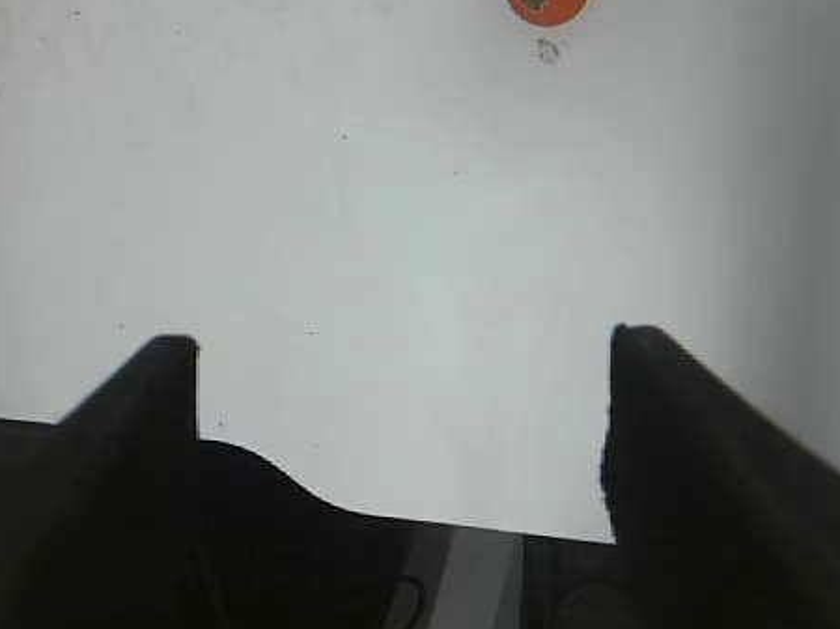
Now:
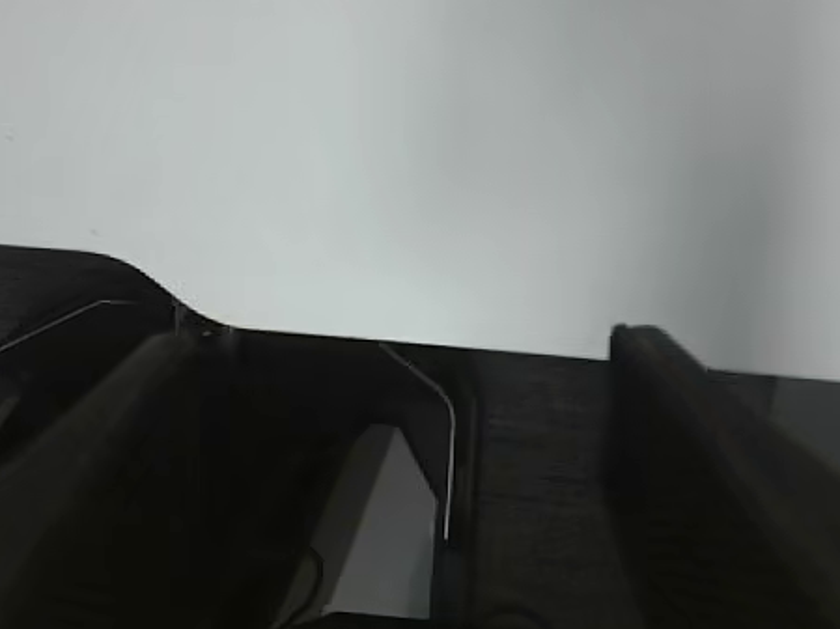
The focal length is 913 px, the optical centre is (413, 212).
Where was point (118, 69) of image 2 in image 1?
[231, 270]
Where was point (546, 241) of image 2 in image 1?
hidden
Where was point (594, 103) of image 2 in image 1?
[697, 309]
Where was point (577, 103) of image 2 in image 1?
[680, 308]
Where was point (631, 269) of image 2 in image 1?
hidden
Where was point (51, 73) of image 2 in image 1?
[168, 273]
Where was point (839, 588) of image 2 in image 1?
on the gripper
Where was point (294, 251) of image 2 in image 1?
[403, 437]
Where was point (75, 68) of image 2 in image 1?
[191, 268]
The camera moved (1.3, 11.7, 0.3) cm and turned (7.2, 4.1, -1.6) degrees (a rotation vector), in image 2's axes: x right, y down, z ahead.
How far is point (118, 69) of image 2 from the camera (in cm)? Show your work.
Same point in image 1: (231, 270)
Lens distortion: small
With the camera's turn undone = (231, 270) rotated by (-7.2, -4.1, 1.6) degrees = (155, 383)
Parallax in y = 383 - 69 = 314 px
Pixels from centre = 383 - 212 = 171 px
Depth = (focal length * move down - pixels from centre * move ahead) / parallax = (913 * 11.7 - 171 * 0.3) / 314 = (10682.1 - 51.3) / 314 = 10630.8 / 314 = 33.9 cm
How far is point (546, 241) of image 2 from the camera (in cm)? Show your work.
Same point in image 1: hidden, so can't triangulate
Estimated depth ~ 33.0 cm
